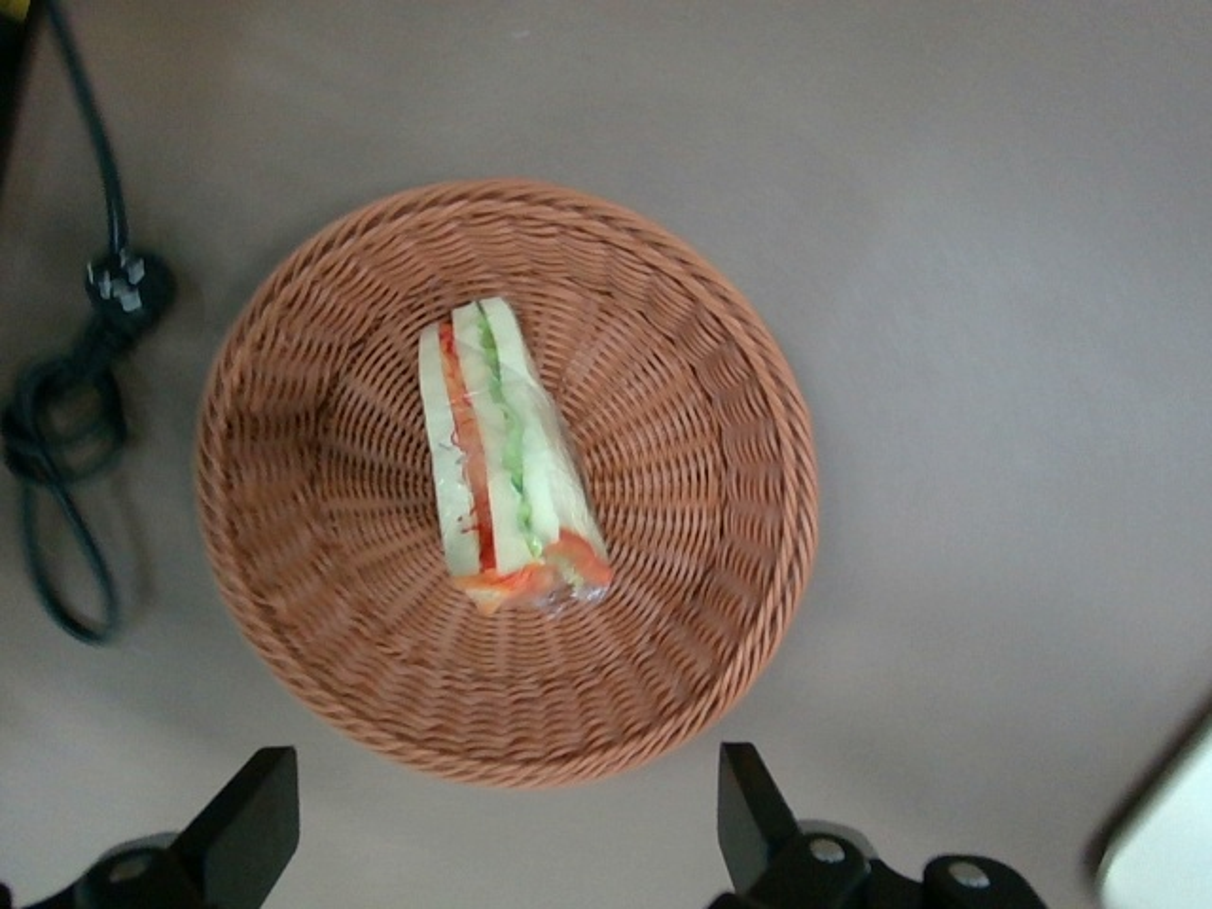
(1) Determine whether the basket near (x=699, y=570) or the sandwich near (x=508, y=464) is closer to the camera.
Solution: The sandwich.
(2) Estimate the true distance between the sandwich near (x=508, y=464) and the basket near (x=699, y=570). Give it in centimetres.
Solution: 14.2 cm.
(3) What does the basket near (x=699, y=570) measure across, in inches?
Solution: 11.5 in.
